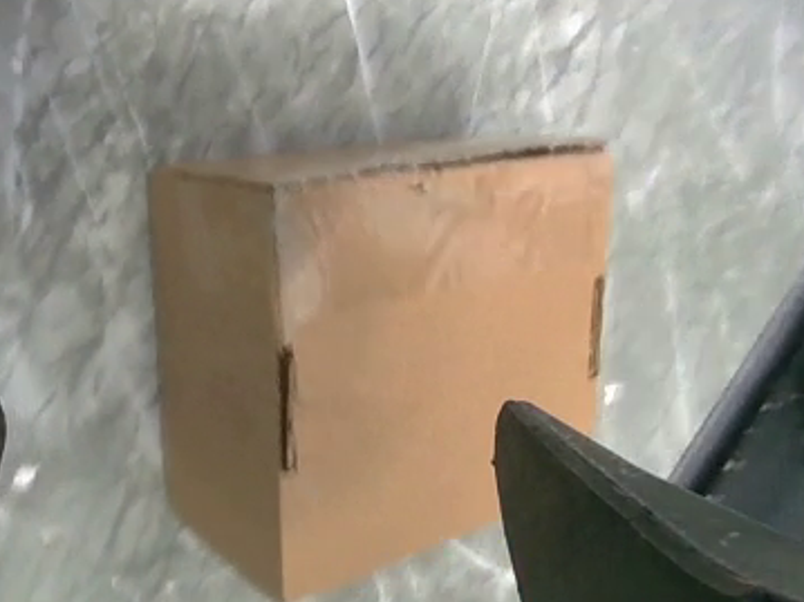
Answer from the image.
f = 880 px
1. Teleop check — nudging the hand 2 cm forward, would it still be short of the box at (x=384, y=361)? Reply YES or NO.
YES
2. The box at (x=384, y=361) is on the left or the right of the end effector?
Right
